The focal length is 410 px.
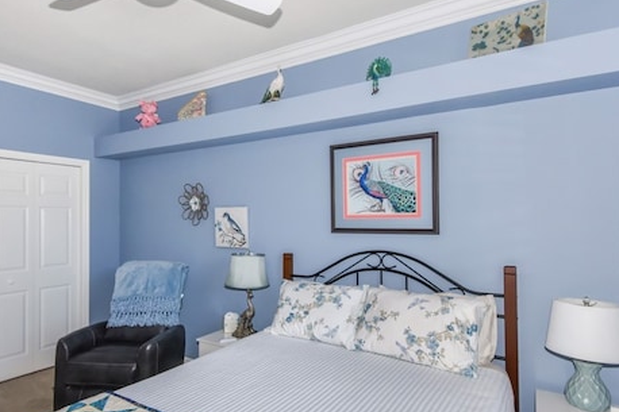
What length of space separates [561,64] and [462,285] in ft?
4.27

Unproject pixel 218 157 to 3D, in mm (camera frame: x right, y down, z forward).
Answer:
(-837, -439, 3642)

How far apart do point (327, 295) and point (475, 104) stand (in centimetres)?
146

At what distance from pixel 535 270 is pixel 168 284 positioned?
2631mm

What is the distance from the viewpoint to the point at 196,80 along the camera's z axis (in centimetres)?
368

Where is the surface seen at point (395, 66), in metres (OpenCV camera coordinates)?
(0.56, -0.93, 2.80)

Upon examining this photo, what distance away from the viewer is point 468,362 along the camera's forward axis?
2095 millimetres

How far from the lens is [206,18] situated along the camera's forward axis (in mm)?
2641

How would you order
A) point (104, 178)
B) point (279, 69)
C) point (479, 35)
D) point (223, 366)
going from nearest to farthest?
point (223, 366), point (479, 35), point (279, 69), point (104, 178)

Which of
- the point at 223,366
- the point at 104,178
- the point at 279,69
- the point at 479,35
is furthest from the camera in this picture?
the point at 104,178

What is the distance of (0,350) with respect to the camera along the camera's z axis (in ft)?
10.9

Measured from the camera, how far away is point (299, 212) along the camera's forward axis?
3206 millimetres

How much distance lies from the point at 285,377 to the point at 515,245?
1515 millimetres

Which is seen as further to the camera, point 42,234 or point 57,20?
point 42,234

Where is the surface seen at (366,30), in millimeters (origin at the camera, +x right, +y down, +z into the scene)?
(378, -1189, 2832)

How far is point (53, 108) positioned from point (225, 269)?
2.24 m

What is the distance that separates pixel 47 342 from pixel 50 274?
64cm

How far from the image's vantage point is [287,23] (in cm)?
275

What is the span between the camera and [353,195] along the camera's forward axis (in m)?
2.94

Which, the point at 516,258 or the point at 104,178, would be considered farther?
the point at 104,178

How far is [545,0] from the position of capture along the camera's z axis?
2405 mm

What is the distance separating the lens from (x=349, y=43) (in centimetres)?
295

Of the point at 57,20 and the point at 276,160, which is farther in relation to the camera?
the point at 276,160
